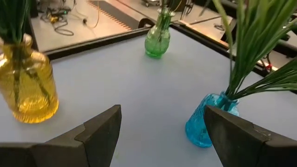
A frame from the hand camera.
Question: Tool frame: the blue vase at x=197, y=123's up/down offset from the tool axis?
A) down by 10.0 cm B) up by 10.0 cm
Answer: A)

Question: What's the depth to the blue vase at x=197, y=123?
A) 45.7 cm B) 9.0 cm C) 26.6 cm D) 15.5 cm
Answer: C)

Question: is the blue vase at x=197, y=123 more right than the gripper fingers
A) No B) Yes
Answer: B)

